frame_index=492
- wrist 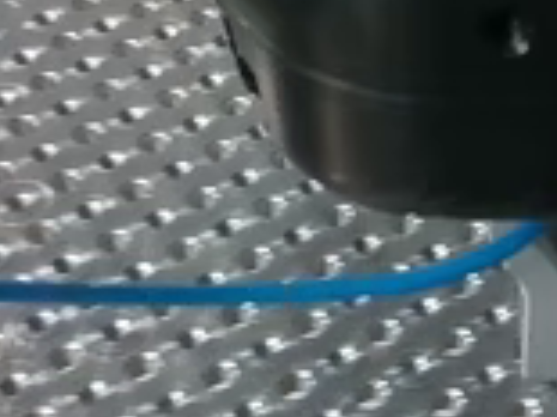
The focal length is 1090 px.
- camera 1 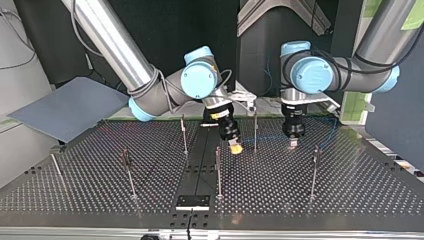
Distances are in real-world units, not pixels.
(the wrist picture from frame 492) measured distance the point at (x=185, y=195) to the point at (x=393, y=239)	2.5 inches
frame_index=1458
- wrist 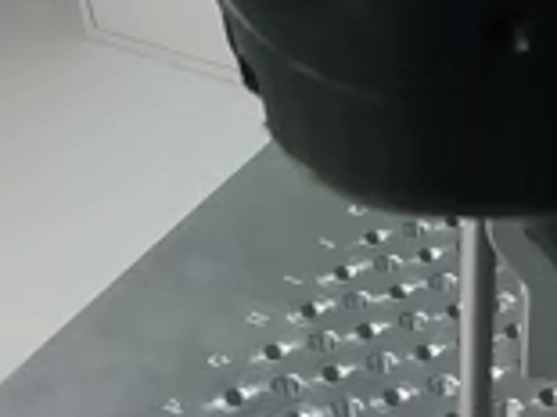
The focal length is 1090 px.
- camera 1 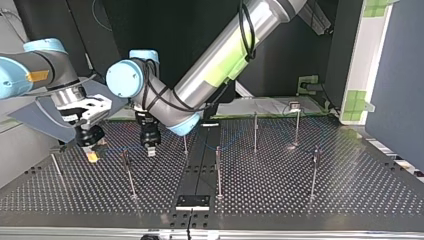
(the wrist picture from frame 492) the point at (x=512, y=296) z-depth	11.8 inches
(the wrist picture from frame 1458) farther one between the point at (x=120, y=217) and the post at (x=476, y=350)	the point at (x=120, y=217)
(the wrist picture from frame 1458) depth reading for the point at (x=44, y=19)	75.8 inches
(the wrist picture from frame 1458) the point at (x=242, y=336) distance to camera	13.1 inches
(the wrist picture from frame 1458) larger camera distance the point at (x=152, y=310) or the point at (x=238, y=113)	the point at (x=238, y=113)
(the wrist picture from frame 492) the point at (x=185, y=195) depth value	13.1 inches
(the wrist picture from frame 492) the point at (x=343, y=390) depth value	11.2 inches
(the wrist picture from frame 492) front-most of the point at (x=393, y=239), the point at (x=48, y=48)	the point at (x=393, y=239)
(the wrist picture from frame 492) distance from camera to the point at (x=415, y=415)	10.9 inches
